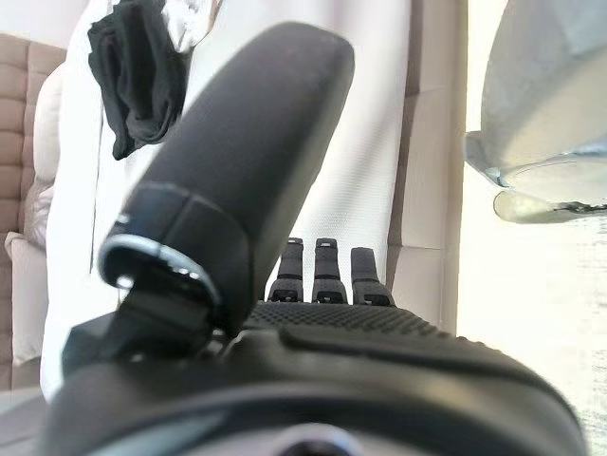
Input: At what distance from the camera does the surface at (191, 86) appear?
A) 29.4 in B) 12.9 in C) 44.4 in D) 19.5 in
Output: D)
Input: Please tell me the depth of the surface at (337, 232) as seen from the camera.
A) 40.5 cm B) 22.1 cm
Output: A)
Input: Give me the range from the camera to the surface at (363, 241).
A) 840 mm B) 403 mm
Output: B)
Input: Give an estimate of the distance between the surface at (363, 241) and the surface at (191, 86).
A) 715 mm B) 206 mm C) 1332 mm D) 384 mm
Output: D)
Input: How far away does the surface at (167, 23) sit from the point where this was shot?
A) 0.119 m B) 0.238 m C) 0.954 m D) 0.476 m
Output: D)
